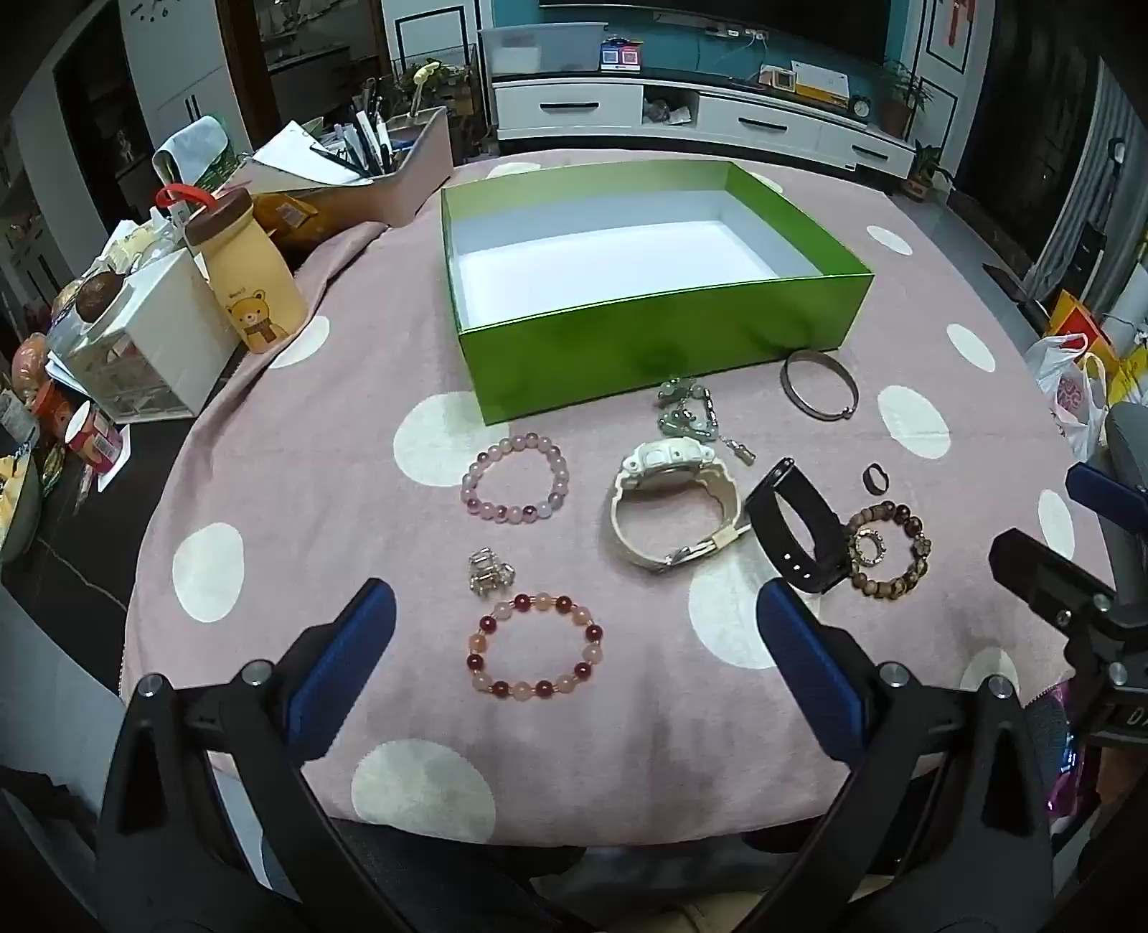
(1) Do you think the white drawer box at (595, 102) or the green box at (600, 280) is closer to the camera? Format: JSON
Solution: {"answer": "green box"}
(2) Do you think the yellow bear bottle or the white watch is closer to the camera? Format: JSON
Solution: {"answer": "white watch"}
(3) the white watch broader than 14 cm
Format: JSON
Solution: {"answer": false}
